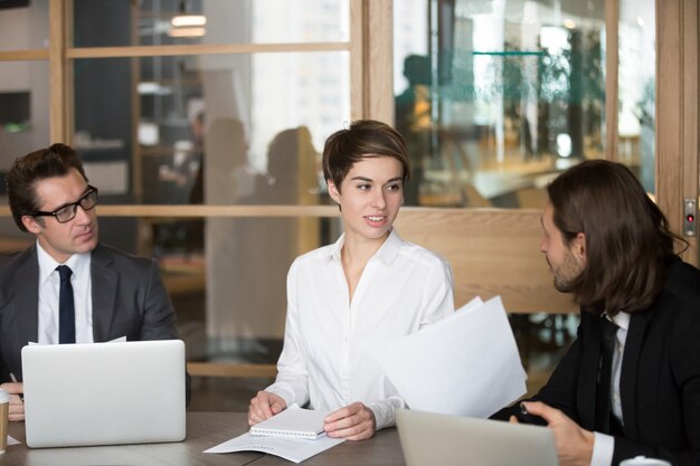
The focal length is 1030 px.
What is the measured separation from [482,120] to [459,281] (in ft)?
2.12

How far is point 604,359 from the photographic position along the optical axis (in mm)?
2338

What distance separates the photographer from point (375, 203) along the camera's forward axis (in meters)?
2.78

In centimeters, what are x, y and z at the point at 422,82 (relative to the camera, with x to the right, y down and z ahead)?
(28, -59, 402)

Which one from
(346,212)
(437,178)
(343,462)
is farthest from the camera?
(437,178)

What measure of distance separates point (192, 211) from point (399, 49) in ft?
3.62

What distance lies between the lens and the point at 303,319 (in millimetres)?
2885

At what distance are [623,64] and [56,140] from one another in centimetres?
231

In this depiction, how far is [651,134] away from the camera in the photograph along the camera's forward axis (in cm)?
386

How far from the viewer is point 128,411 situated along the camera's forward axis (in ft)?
7.45

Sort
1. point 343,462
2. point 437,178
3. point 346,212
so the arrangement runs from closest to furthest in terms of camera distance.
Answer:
point 343,462 → point 346,212 → point 437,178

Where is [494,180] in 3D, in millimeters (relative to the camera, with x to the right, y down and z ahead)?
(571, -207, 4051)

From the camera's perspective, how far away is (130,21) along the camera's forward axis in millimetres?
4359

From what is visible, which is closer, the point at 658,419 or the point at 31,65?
the point at 658,419

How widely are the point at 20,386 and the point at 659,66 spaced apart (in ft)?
8.28

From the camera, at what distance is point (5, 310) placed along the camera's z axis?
2959 mm

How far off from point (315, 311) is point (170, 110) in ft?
6.39

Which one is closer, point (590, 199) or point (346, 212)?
point (590, 199)

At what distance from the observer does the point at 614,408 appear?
2.33m

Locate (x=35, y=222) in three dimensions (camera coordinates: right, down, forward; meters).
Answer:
(-0.92, -0.03, 3.01)

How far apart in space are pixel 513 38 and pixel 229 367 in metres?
1.75

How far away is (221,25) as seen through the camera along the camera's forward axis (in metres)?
4.32
